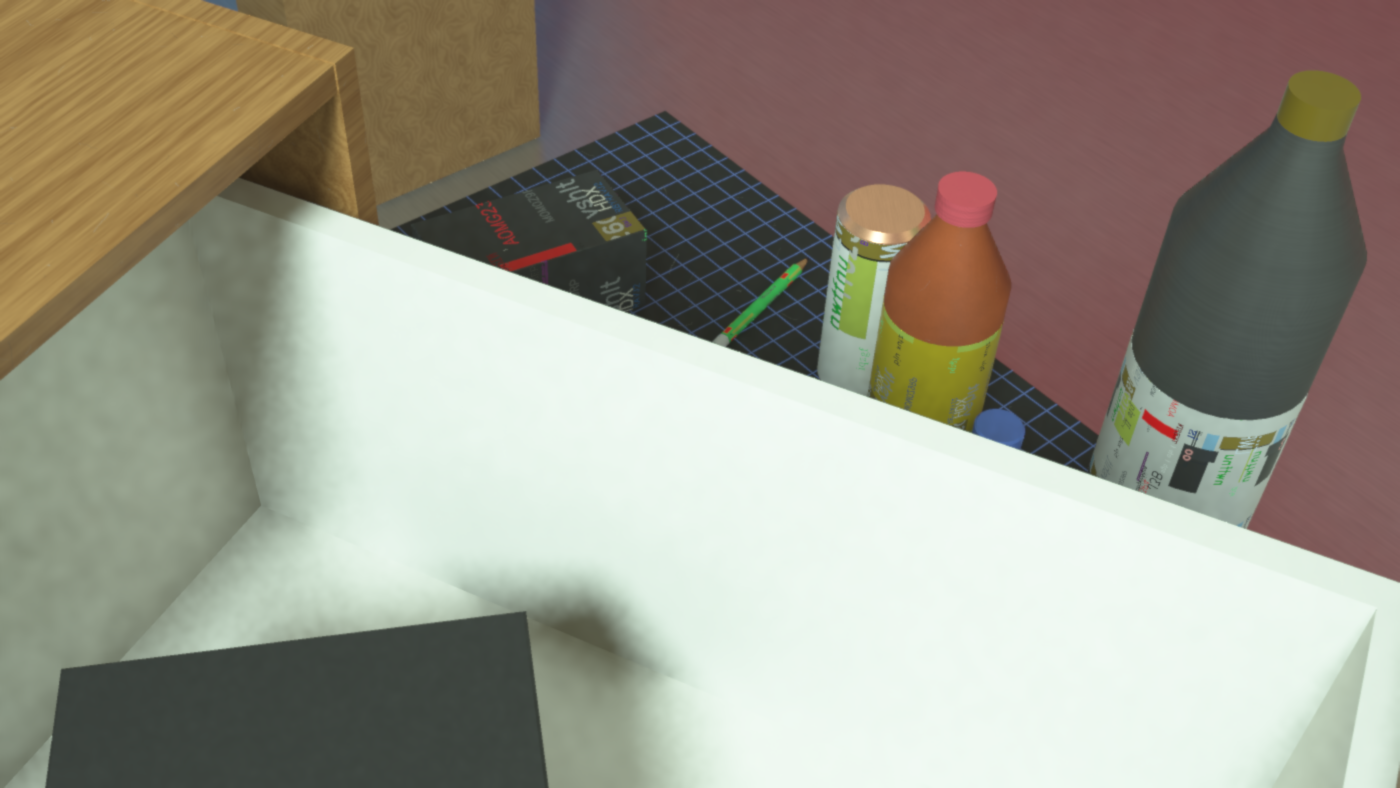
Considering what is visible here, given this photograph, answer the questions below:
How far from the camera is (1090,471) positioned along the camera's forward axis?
819mm

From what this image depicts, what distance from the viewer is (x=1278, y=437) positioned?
0.739 meters

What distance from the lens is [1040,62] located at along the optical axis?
282.6cm

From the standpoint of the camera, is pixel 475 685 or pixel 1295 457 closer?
pixel 475 685

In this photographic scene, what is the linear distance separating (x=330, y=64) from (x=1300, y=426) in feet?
6.802

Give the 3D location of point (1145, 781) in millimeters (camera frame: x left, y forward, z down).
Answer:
(-101, 342, 88)

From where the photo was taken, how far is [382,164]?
7.876 ft

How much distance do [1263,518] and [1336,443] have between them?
203mm

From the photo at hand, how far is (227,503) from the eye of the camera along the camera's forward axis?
0.421m

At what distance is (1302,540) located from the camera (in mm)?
2018

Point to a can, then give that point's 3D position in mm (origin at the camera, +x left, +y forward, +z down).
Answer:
(863, 278), at (-94, 864, -66)

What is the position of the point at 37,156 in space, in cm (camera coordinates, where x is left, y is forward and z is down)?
(13.2, 30.1, -4.7)

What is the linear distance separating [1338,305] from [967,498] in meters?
0.441

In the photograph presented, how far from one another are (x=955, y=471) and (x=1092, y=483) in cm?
2.7

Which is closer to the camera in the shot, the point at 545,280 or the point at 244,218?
the point at 244,218

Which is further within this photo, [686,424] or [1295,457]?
[1295,457]

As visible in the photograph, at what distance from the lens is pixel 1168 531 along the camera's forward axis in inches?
11.45

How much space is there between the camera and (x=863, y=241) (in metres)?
0.847
